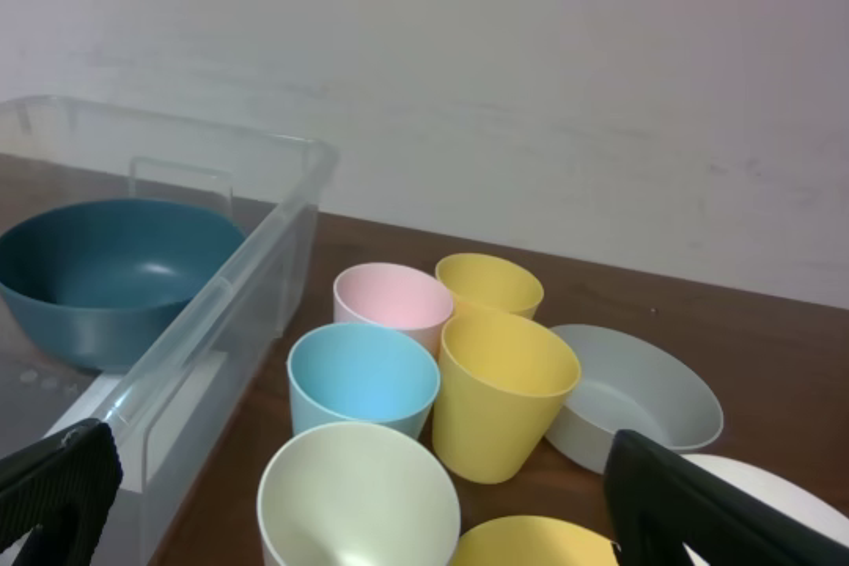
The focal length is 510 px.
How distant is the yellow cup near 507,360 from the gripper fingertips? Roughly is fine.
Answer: 247 mm away.
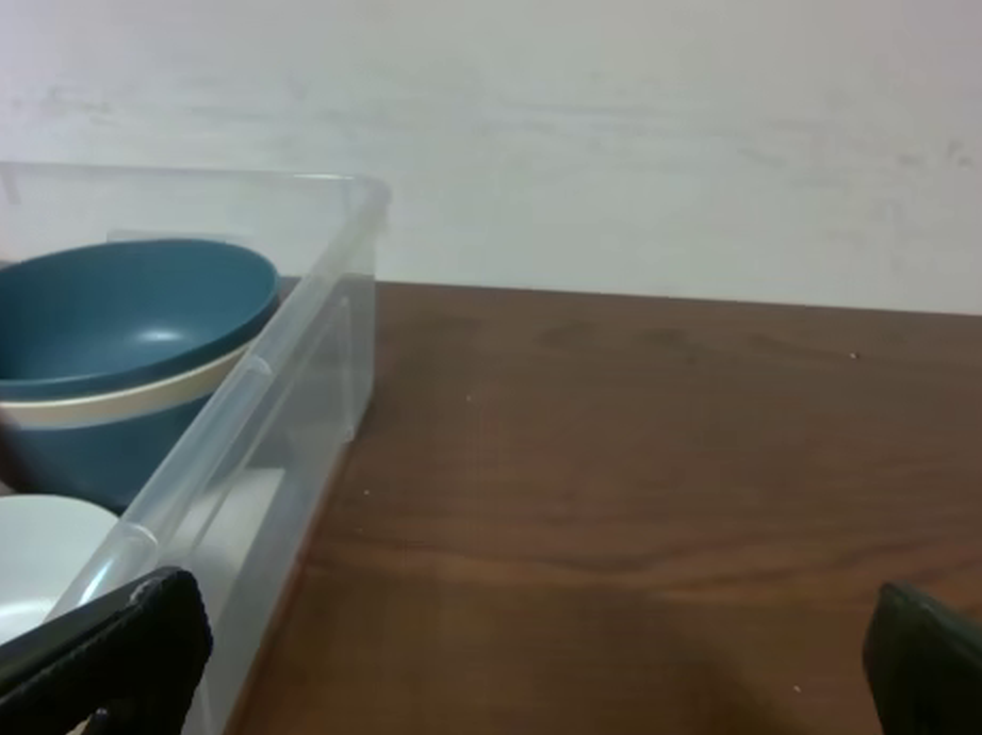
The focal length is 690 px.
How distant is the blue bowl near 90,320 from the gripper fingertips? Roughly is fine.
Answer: 395 mm away.
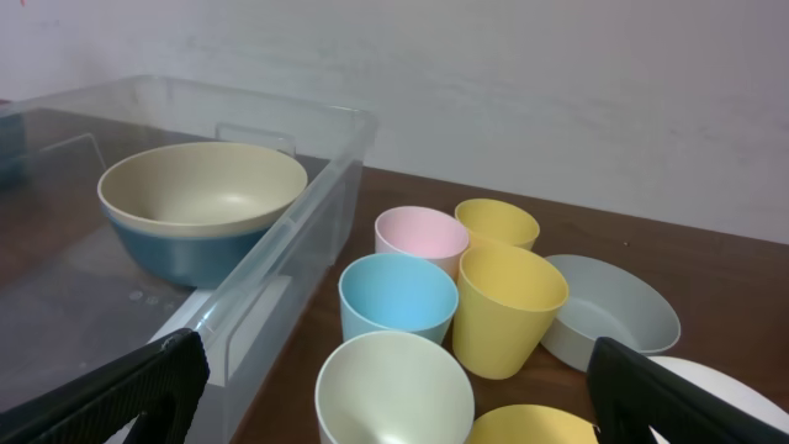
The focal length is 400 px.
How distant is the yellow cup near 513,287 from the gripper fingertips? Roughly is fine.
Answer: 248 mm away.
